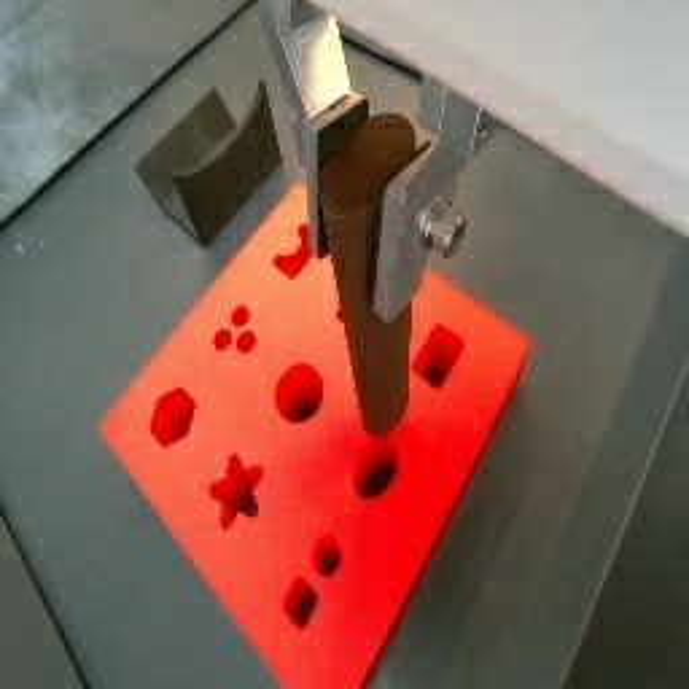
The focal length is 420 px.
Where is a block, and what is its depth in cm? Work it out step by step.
Location: (203, 445)
Edges: (163, 349), (436, 531)
Size in pixels = √((436 - 163)² + (531 - 349)²) = 328 px
Real size ≈ 22.6 cm
Distance from the camera = focal length × real size / size in pixels = 420 × 22.6 / 328 = 28.9 cm
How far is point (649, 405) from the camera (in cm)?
31.5
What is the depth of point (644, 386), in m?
0.321
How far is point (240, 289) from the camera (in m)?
0.346
